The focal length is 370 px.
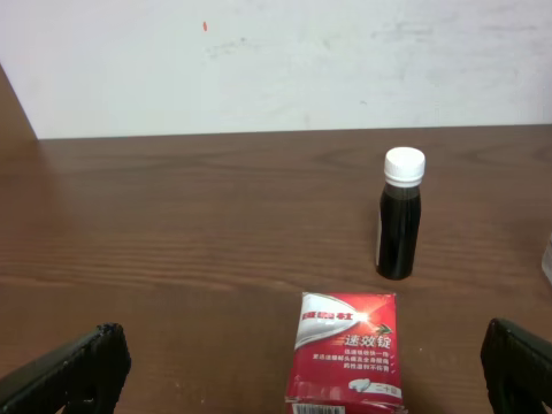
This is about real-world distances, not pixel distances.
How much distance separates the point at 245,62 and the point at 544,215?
429mm

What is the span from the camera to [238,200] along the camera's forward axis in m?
0.452

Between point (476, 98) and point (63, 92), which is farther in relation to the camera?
point (63, 92)

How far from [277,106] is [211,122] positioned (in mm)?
113

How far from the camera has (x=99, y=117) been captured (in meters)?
0.630

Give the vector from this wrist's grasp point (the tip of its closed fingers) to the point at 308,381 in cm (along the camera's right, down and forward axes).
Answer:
(1.3, 5.8, 10.0)

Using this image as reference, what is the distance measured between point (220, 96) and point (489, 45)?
15.34 inches

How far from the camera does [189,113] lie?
0.603 m

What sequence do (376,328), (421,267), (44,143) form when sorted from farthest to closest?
(44,143)
(421,267)
(376,328)

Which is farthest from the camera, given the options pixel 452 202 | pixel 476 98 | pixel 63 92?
pixel 63 92

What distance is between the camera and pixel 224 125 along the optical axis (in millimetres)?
608

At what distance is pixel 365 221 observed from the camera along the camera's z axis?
1.301 feet

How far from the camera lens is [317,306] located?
23.4cm

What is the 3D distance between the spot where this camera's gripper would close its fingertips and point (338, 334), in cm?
13.1

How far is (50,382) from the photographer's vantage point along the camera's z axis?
0.070 meters

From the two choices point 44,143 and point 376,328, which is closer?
point 376,328

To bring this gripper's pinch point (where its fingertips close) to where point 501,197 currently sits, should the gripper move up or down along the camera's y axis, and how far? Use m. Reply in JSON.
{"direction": "up", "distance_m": 0.045}

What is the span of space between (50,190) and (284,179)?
319mm

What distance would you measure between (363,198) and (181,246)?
21.0 centimetres

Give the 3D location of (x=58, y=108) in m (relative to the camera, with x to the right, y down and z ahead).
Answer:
(-0.359, -0.163, 0.632)

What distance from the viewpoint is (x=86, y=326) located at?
318 millimetres

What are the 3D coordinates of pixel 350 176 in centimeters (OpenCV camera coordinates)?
(9.5, -3.9, 47.2)

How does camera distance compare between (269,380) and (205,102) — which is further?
(205,102)

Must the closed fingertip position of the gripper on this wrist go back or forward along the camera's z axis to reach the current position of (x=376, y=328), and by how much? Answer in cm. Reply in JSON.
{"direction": "forward", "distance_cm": 12.1}

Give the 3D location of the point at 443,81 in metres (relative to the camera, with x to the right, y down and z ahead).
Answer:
(0.242, -0.182, 0.524)

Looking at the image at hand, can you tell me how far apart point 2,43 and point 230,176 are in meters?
0.417

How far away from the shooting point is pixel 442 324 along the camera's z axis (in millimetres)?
282
